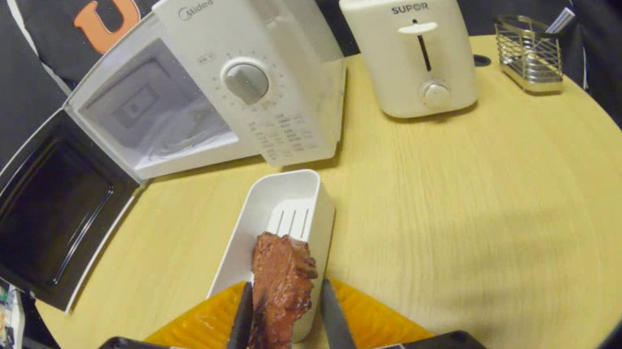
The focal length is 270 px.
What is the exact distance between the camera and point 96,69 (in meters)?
0.229

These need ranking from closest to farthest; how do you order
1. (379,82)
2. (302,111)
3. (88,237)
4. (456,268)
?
(456,268) < (302,111) < (379,82) < (88,237)

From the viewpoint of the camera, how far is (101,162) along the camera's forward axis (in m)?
0.357

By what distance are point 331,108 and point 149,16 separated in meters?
0.226

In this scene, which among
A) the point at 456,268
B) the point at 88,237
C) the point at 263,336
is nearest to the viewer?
the point at 263,336

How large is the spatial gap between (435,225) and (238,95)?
20.5cm

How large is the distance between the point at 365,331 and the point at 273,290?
0.188ft

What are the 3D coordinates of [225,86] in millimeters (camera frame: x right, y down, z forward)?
(-73, -90, 208)

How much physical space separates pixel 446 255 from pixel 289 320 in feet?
0.410

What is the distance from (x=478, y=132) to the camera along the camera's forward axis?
0.236 m

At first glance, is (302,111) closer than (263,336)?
No

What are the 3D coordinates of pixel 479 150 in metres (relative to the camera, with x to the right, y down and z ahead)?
(0.170, -0.029, 0.219)

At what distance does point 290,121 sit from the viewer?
0.780ft

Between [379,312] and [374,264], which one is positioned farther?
[374,264]

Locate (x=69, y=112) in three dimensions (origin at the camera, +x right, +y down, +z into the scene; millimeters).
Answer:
(-410, -132, 288)

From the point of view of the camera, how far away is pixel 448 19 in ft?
0.601

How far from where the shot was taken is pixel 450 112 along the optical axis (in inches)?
10.77

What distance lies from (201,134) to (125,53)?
0.164 meters

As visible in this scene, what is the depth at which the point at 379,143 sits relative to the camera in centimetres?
28.2

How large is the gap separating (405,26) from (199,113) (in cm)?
26.3

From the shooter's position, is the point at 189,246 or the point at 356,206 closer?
the point at 356,206

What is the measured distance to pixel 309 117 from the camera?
0.232 m

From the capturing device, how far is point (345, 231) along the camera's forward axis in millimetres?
216
